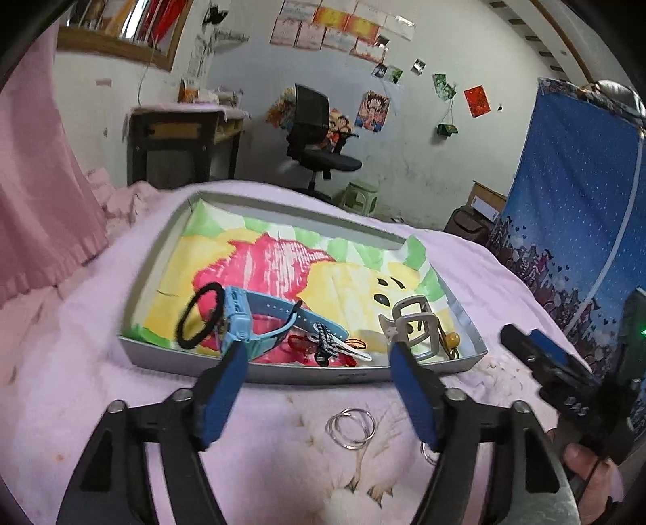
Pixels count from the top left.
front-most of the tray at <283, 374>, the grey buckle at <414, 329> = tray
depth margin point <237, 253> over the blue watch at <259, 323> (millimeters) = 64
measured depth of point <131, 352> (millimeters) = 123
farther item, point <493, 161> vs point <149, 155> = point <493, 161>
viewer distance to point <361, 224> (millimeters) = 393
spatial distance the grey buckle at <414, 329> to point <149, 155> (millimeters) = 1164
